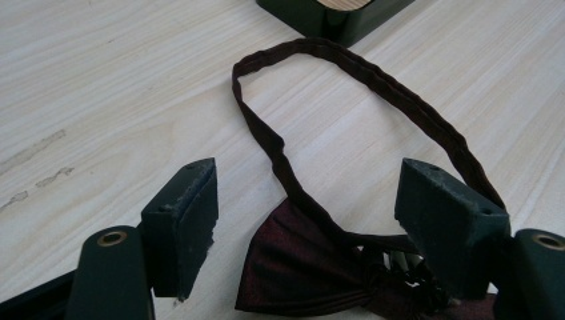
[request] Tell me the distance from the viewpoint to the surface at [340, 103]. In millimeters, please. Number only.
[reply] 182
[request] distance camera the surface at [107, 131]
In millimeters, please. Number only.
[reply] 166
[request] 400 mm: is the surface at [93, 96] farther than that from the camera?
[reply] No
[request] How far into the scene is the surface at [211, 259], counting from the camera, in millimeters? Number only.
[reply] 133
[request] Nearer to camera: the surface at [329, 240], or the surface at [193, 150]?
[reply] surface at [329, 240]
[request] the camera and the surface at [352, 48] more than 450 mm apart?
[reply] No
[request] Can you measure the surface at [340, 103] to the surface at [93, 96], in millimeters? Number only.
[reply] 154
[request] Please give distance of the surface at [352, 48] from the surface at [193, 150]. In millimeters, please. Number only.
[reply] 132
